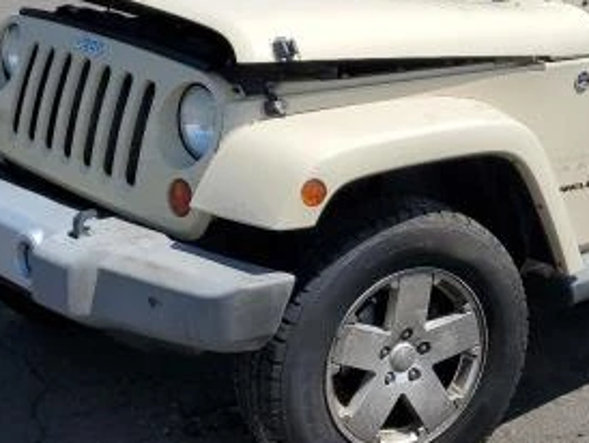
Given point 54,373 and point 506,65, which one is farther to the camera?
point 54,373

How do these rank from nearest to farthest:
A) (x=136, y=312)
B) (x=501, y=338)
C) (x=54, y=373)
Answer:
1. (x=136, y=312)
2. (x=501, y=338)
3. (x=54, y=373)

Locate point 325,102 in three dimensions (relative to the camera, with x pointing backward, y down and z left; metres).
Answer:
(-3.07, -0.33, -0.09)

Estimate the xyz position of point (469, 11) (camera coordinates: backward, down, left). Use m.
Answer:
(-3.42, -0.64, -0.54)

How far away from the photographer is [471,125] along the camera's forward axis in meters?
3.14

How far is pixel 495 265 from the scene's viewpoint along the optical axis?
3.28m

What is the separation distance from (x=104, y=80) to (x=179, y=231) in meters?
0.62

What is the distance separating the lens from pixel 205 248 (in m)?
3.03

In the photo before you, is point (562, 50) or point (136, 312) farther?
point (562, 50)

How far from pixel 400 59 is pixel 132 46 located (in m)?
0.77

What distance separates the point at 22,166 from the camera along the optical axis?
12.3 ft

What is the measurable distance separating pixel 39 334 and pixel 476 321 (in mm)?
1974

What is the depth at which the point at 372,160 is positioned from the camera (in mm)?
2938

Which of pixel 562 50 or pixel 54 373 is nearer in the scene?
pixel 562 50

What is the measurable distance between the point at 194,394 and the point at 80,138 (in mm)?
1105

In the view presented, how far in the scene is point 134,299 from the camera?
286 centimetres

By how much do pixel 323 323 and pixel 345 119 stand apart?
55 centimetres

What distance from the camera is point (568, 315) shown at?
4945 millimetres

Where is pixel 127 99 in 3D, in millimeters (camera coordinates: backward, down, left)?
(-3253, -347, 473)

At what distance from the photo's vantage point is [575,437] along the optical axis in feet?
12.5

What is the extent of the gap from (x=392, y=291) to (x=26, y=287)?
3.25 ft

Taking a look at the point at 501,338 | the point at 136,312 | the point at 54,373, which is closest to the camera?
the point at 136,312

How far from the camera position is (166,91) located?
3097mm
